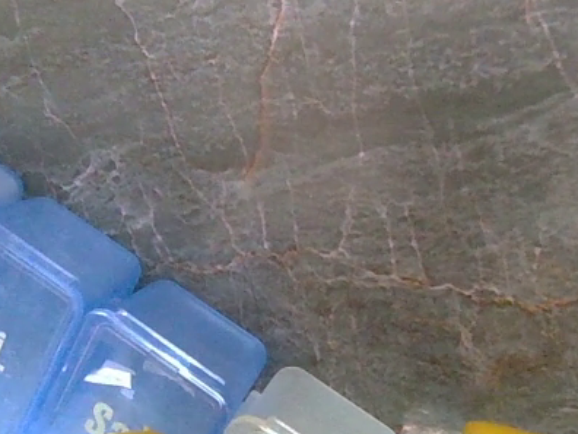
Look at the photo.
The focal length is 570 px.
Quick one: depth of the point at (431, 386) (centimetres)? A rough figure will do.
10cm

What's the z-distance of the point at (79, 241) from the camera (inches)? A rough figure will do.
4in

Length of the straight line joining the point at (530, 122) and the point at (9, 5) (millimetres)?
95mm

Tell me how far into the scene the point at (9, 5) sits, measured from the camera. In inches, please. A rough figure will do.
4in

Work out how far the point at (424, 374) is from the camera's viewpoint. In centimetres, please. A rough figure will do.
10cm

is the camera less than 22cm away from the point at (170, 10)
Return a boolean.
True

